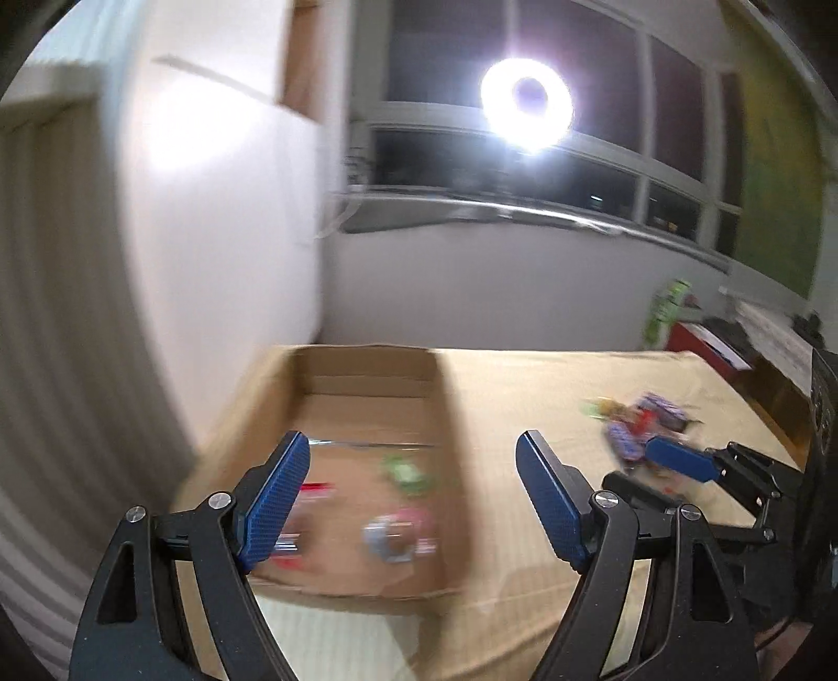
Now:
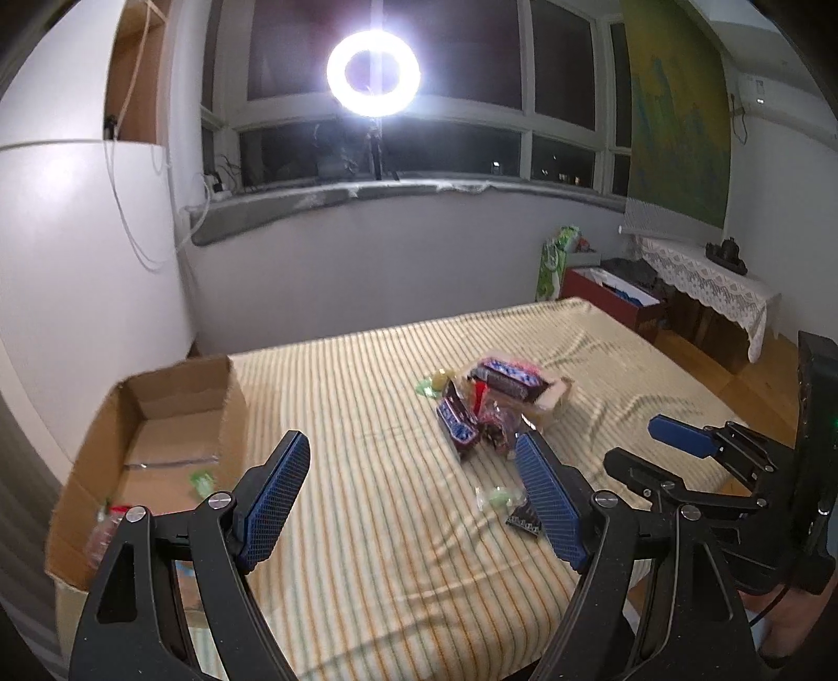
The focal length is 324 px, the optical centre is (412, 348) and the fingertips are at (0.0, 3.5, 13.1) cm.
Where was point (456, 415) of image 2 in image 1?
[628, 436]
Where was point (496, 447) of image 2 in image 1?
[649, 467]
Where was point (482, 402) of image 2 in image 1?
[646, 428]
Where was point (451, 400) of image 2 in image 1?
[622, 423]
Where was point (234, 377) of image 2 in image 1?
[438, 370]
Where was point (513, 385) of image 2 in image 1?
[671, 418]
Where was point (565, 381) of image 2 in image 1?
[698, 422]
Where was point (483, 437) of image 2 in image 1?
[643, 456]
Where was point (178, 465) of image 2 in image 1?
[362, 447]
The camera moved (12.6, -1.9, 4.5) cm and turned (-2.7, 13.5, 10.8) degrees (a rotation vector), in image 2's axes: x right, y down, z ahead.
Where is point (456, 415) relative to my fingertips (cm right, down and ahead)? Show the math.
Same point in image 1: (628, 436)
Lens distortion: too large to triangulate
Estimated depth ≈ 27.3 cm
Right of the camera = (x − centre x) × depth / focal length = (456 − 412) × 27.3 / 324 = 3.7 cm
Down from the camera = (y − centre y) × depth / focal length = (415 − 348) × 27.3 / 324 = 5.6 cm
From the fingertips = (right, down, depth) − fingertips = (3.7, 5.6, 27.3) − (0.0, 3.5, 13.1) = (3.7, 2.1, 14.2) cm
Between the fingers? no
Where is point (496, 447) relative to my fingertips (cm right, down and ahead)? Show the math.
Same point in image 1: (649, 467)
Lens distortion: too large to triangulate
Estimated depth ≈ 25.5 cm
Right of the camera ≈ 7.0 cm
Down from the camera ≈ 8.3 cm
From the fingertips = (right, down, depth) − fingertips = (7.0, 8.3, 25.5) − (0.0, 3.5, 13.1) = (7.0, 4.8, 12.4) cm
Between the fingers? no
